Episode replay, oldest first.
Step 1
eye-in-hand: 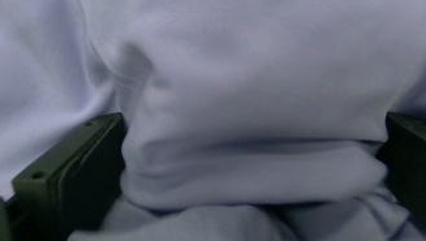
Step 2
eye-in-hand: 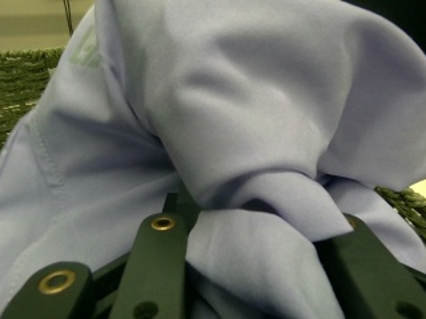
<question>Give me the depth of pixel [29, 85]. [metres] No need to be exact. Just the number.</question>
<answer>0.28</answer>
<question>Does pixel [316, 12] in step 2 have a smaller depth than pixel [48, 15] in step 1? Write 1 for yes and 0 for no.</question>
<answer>1</answer>
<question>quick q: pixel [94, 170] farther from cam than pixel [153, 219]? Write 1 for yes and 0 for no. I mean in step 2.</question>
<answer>1</answer>
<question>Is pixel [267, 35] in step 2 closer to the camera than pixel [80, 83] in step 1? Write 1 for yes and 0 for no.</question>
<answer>1</answer>
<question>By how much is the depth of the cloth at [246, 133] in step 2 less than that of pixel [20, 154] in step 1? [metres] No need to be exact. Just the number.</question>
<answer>0.03</answer>
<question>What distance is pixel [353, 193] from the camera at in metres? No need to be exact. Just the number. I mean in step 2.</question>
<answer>0.09</answer>
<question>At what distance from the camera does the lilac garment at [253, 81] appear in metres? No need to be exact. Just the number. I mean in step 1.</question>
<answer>0.07</answer>
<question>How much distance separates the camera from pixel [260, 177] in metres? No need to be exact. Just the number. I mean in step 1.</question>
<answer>0.08</answer>
